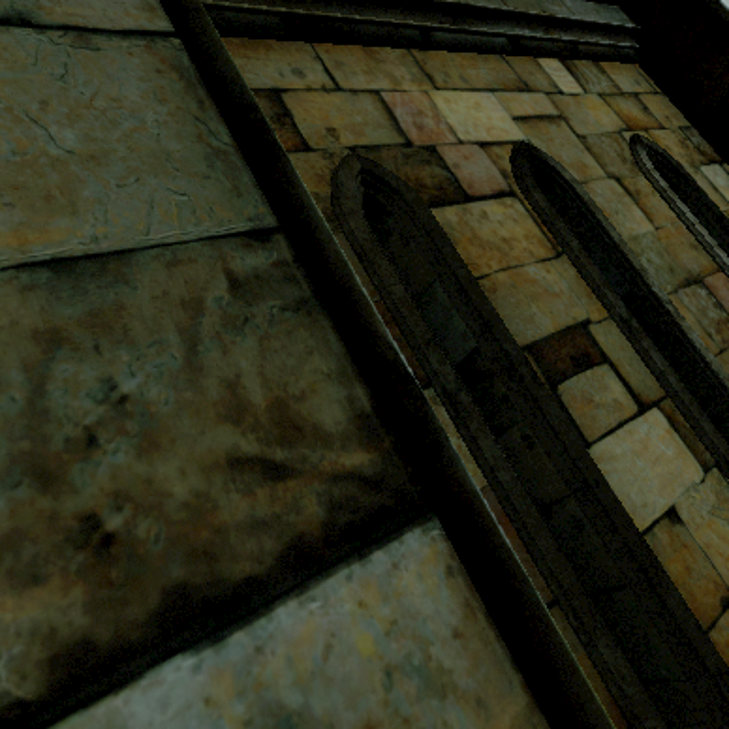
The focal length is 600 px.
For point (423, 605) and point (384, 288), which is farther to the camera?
point (384, 288)

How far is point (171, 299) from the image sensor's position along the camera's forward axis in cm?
94

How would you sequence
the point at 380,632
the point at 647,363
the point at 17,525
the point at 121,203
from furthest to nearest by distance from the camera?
the point at 647,363
the point at 121,203
the point at 380,632
the point at 17,525

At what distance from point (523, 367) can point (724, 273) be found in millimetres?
1604

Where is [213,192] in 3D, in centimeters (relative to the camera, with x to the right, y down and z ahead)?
(-27, -31, 107)

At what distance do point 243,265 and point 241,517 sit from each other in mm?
420

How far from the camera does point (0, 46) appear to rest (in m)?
1.04

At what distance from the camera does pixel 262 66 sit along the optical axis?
215cm

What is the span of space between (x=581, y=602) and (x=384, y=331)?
39.4 inches

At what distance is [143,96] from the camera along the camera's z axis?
111cm

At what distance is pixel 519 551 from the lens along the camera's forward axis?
1.62 metres

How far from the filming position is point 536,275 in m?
2.21

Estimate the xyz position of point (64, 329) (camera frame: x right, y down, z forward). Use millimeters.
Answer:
(-415, -52, 852)

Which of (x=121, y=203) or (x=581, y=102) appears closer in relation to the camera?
(x=121, y=203)

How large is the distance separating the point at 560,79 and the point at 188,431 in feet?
10.3

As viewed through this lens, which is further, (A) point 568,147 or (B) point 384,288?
(A) point 568,147

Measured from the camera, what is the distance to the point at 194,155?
3.60ft

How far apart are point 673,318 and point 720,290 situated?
0.55 m

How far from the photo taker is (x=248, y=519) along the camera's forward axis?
84 centimetres

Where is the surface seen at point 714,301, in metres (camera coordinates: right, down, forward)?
(1.59, -0.29, 2.65)

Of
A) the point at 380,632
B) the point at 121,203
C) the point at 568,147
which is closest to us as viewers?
the point at 380,632

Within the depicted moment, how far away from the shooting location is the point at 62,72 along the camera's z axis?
1.06m

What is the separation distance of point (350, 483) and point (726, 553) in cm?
159
